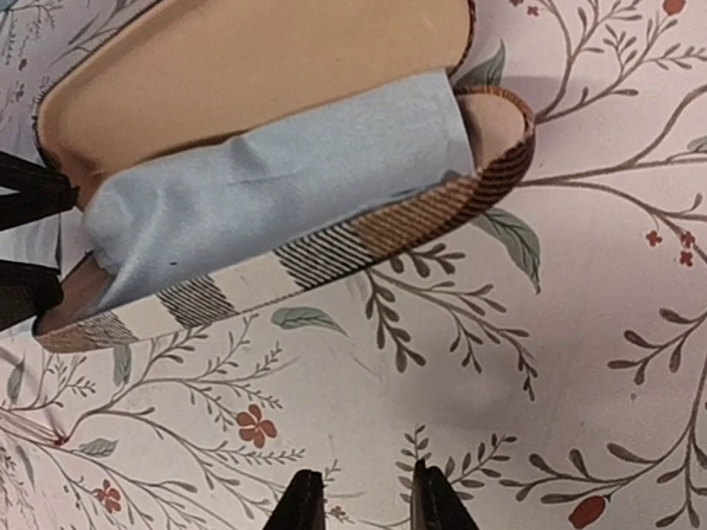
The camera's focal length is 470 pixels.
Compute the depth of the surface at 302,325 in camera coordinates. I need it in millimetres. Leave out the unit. 142
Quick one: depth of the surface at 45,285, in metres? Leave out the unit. 0.128
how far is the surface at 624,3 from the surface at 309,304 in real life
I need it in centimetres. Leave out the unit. 13.7
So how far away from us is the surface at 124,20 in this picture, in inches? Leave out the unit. 8.0
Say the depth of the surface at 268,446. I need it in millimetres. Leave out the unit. 141
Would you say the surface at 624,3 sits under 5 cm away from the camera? no
